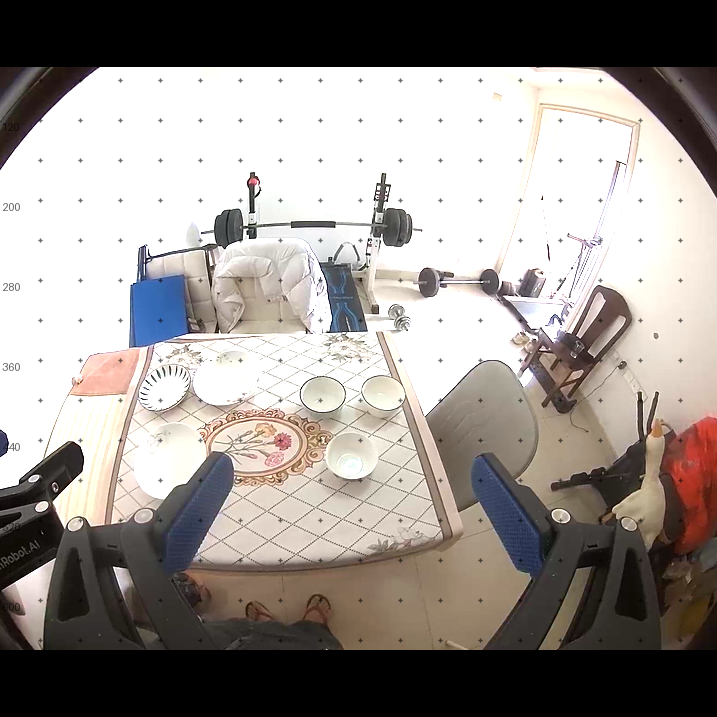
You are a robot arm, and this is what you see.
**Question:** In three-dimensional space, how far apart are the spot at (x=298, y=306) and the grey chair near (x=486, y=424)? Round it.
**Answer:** approximately 1.0 m

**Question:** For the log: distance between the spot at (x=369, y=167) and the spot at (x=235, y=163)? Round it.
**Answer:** approximately 1.1 m

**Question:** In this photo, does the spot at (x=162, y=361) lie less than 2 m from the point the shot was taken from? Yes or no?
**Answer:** yes

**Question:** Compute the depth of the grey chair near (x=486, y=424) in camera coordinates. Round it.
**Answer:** approximately 0.8 m

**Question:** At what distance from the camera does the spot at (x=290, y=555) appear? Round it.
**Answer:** approximately 0.5 m

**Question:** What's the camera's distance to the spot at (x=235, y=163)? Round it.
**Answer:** approximately 1.7 m

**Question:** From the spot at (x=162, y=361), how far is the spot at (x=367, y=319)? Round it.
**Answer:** approximately 1.6 m

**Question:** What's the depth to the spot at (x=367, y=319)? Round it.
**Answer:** approximately 2.2 m

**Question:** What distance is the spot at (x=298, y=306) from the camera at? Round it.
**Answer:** approximately 1.4 m

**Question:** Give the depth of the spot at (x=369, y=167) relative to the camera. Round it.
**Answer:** approximately 2.0 m

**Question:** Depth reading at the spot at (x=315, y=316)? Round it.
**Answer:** approximately 1.4 m

